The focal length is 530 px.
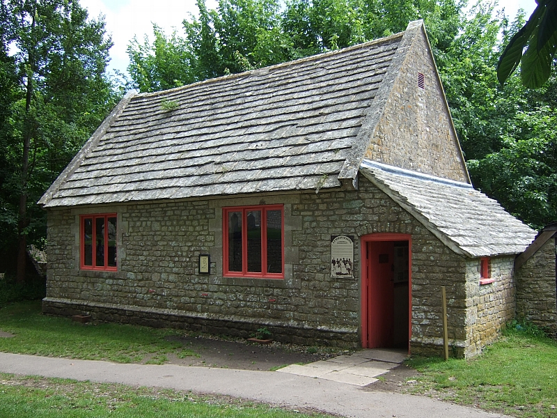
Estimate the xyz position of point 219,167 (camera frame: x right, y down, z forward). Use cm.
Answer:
(-142, -100, 1273)

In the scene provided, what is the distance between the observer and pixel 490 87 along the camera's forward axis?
2267cm

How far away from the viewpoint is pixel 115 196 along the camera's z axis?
45.7ft

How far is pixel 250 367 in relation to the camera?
9.28 meters

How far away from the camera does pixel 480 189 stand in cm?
1941

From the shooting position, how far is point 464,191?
45.5 ft

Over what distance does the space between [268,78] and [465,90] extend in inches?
415

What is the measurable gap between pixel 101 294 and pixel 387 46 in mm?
10228

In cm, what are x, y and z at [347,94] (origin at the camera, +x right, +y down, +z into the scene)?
(165, -274, 1256)

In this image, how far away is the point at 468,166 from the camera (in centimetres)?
1842

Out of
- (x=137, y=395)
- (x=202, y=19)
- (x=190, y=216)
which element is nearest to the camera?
(x=137, y=395)

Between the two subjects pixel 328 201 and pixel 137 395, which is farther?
pixel 328 201

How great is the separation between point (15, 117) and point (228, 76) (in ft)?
25.2

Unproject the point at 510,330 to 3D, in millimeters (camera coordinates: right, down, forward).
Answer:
(4835, 2537, 10984)

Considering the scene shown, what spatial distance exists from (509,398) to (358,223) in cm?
417

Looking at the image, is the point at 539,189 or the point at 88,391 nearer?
the point at 88,391

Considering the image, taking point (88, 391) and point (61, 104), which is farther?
point (61, 104)

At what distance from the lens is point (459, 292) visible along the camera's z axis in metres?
9.02

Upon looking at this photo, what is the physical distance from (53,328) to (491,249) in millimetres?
10826

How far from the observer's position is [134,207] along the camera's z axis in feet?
45.6

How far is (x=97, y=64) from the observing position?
63.2ft

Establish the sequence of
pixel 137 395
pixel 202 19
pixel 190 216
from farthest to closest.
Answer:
1. pixel 202 19
2. pixel 190 216
3. pixel 137 395

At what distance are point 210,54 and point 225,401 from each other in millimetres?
24129
